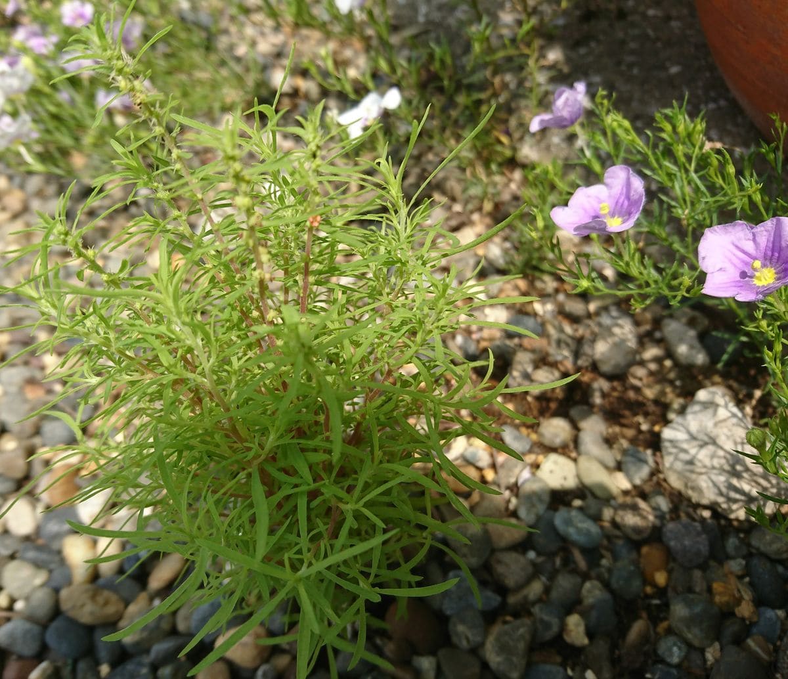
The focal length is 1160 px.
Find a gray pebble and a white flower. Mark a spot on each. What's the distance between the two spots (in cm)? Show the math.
Gray pebble: pixel (532, 500), depth ≈ 38.9 cm
White flower: pixel (369, 111), depth ≈ 47.5 cm
Gap across the image ≈ 15.8 cm
Depth gap = 47.5 − 38.9 = 8.6 cm
Total distance = √(gap across the image² + depth gap²) = √(15.8² + 8.6²) = 18.0 cm
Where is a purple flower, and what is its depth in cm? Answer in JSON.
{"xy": [603, 205], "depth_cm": 36.2}
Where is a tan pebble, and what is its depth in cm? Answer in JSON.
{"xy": [90, 604], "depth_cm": 37.9}
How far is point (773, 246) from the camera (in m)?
0.328
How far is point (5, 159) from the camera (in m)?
0.537
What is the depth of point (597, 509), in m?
0.385
